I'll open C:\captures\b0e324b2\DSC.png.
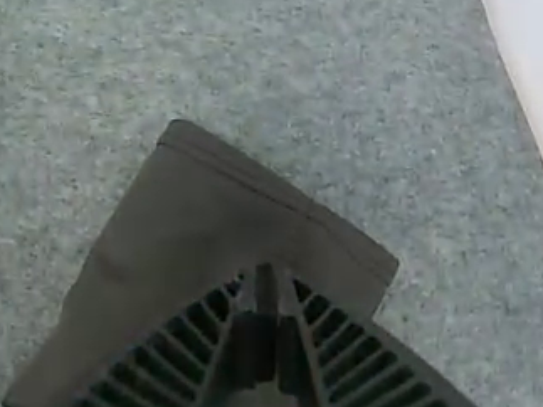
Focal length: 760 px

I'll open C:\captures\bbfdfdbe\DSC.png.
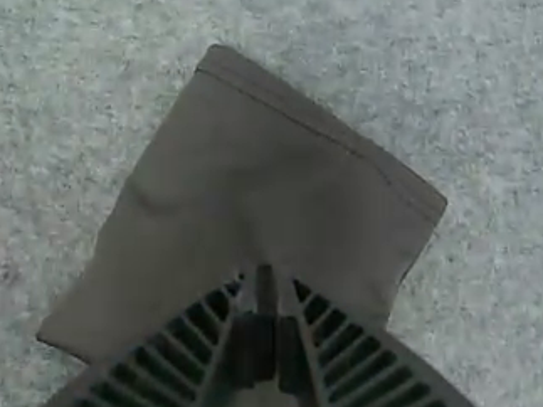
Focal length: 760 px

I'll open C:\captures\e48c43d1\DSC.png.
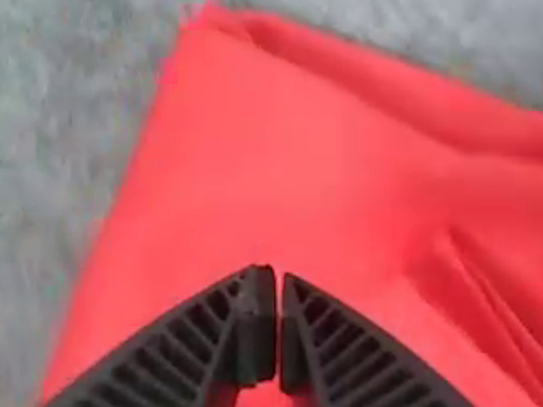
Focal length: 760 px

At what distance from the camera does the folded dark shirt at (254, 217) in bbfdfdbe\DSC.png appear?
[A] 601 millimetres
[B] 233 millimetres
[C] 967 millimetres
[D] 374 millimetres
[D]
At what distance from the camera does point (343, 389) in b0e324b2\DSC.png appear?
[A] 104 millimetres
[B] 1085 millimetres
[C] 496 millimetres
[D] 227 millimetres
[A]
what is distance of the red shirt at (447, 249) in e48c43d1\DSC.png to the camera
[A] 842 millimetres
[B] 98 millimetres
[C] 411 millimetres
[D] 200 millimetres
[D]
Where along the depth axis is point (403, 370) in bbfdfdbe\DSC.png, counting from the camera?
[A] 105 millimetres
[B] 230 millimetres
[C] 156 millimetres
[A]
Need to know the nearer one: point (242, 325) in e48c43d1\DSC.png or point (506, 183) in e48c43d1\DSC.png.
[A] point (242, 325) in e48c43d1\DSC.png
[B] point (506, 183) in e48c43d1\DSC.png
[A]
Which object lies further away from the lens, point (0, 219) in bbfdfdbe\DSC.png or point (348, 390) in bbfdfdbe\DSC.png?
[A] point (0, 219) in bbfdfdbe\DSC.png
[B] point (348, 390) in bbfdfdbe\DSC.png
[A]
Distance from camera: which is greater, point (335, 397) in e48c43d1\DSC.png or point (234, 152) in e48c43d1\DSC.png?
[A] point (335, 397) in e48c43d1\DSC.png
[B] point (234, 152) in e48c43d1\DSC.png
[B]
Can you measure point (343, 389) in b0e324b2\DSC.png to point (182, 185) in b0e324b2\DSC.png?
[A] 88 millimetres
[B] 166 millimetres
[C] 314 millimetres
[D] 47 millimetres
[C]
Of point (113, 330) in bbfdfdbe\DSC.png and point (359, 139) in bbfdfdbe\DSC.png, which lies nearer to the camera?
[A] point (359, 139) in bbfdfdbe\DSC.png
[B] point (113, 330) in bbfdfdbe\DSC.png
[B]
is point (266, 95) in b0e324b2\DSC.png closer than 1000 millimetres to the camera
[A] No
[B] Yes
[B]
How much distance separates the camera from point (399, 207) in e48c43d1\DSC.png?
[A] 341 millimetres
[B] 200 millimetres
[B]
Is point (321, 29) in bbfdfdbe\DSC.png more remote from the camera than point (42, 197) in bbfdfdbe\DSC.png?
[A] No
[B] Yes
[B]
